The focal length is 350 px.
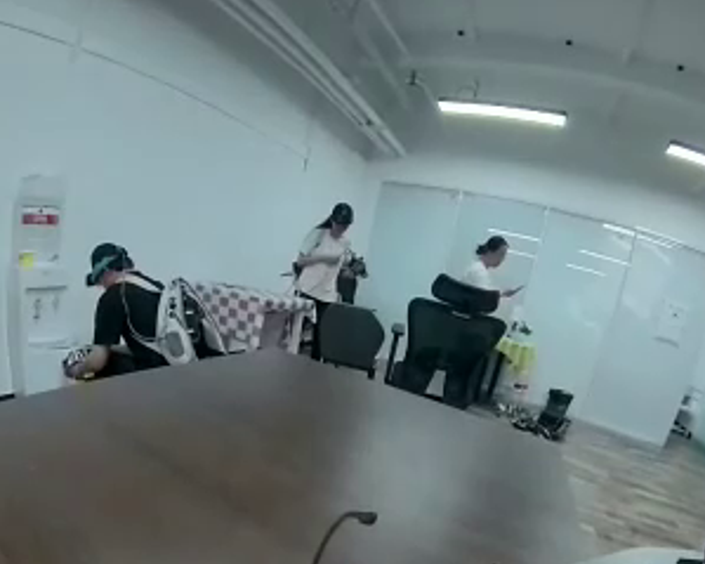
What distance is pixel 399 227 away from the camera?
4.816 metres

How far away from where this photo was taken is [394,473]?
1.445 ft

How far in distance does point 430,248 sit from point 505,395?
2.050 m

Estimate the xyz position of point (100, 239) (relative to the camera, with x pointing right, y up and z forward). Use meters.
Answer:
(-1.574, 0.352, 2.088)

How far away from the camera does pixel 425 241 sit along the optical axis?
464.4 cm

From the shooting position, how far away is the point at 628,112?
11.348 ft

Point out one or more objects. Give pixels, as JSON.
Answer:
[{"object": "glasses", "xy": [333, 532]}]

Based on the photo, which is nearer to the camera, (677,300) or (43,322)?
(43,322)

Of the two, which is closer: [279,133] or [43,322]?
[43,322]

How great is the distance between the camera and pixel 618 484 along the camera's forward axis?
6.416ft

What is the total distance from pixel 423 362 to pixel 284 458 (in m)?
1.592

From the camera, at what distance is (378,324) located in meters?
2.282

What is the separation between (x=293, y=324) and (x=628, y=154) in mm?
4272

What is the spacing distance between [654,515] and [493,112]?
3.575m

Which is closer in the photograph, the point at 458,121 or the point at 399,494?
the point at 399,494

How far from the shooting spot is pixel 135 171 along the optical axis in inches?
88.90

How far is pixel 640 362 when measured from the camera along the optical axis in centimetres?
338.2

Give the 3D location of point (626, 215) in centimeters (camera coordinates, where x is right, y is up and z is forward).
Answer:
(311.9, 96.2, 368.2)
